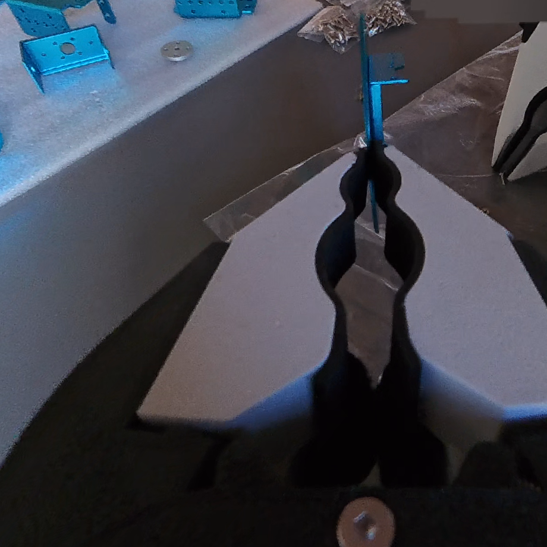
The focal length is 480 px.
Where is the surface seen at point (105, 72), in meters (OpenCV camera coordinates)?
(-0.102, -0.129, 0.315)

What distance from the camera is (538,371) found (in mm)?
67

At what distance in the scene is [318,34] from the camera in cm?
30.9

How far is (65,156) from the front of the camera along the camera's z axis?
0.279 meters

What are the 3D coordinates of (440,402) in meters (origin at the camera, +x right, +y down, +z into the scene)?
(0.025, 0.018, 0.069)

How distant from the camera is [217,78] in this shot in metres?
0.304

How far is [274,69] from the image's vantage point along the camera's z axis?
11.90 inches

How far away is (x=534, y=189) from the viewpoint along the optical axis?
0.718 feet

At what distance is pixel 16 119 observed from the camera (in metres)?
0.300

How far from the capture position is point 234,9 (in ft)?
1.067

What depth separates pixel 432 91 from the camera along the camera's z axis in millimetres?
265
